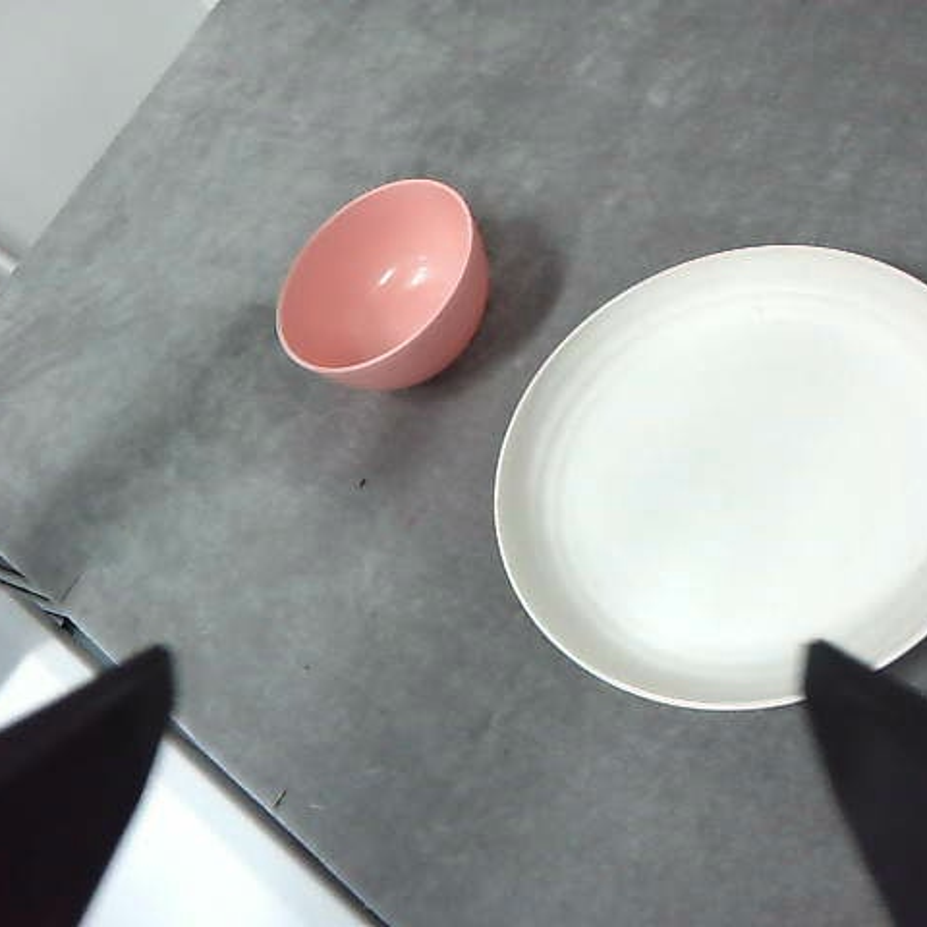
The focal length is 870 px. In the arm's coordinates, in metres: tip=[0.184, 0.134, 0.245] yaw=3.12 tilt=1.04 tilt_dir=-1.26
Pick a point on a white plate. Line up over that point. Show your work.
White plate: pixel (758, 462)
Where the gripper would land: (821, 886)
Gap right in the image: about 0.010 m (as if seen from straight overhead; perspective puts the point's pixel left of the landing spot)
Gap up in the image: about 0.156 m
Image right, in the arm's axes = (cos(yaw), sin(yaw)) = (cos(3.12), sin(3.12)) = (-1.000, 0.022)
Image up, in the arm's axes = (-sin(yaw), cos(yaw)) = (-0.022, -1.000)
Move = gap right * image right + gap up * image up = 0.010 * (-1.000, 0.022) + 0.156 * (-0.022, -1.000) = (-0.013, -0.156) m
New position = tip + move = (0.184, 0.134) + (-0.013, -0.156) = (0.171, -0.022) m
Length of the move = sqrt((-0.013)^2 + (-0.156)^2) = 0.157 m
Lined up to begin with (within 0.02 m)? 0.157 >= 0.02, so no
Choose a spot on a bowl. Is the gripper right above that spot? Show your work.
Bowl: pixel (381, 304)
Where the gripper would land: (821, 886)
Gap right in the image: about -0.176 m
Gap up in the image: about 0.311 m
Image right, in the arm's axes = (cos(yaw), sin(yaw)) = (cos(3.12), sin(3.12)) = (-1.000, 0.022)
Image up, in the arm's axes = (-sin(yaw), cos(yaw)) = (-0.022, -1.000)
Move = gap right * image right + gap up * image up = -0.176 * (-1.000, 0.022) + 0.311 * (-0.022, -1.000) = (0.169, -0.315) m
New position = tip + move = (0.184, 0.134) + (0.169, -0.315) = (0.353, -0.181) m
Length of the move = sqrt(0.169^2 + (-0.315)^2) = 0.357 m
Lined up (within 0.02 m)? 0.357 >= 0.02, so no
